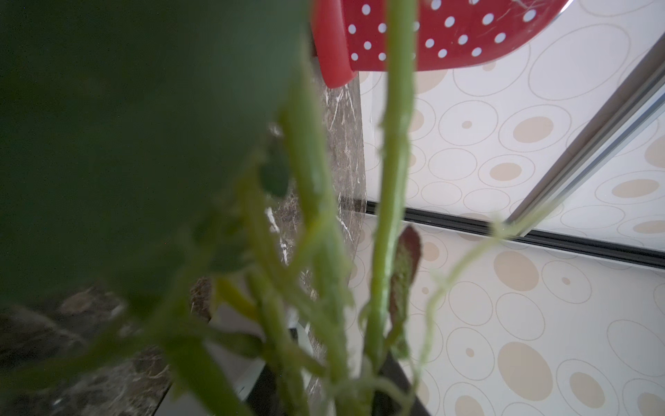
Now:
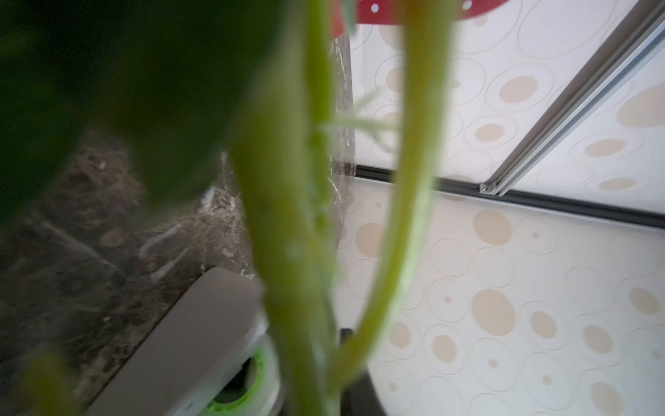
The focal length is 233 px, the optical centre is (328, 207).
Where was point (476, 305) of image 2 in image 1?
[503, 360]
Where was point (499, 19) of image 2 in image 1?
[509, 64]
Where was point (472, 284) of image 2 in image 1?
[498, 335]
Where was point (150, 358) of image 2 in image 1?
out of view
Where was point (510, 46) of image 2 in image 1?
[521, 88]
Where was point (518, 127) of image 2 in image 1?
[536, 166]
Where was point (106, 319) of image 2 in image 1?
[57, 403]
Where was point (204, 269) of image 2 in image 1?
hidden
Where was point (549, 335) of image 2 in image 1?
[596, 404]
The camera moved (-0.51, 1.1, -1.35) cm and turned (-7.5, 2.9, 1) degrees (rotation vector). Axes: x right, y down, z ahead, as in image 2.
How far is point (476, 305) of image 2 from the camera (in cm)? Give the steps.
In image 1: (503, 360)
Lens distortion: small, but non-square pixels can throw off triangulation
Estimated depth ~ 61.1 cm
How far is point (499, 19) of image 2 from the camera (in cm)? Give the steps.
In image 1: (509, 64)
Lens distortion: small, but non-square pixels can throw off triangulation
Estimated depth ~ 36.8 cm
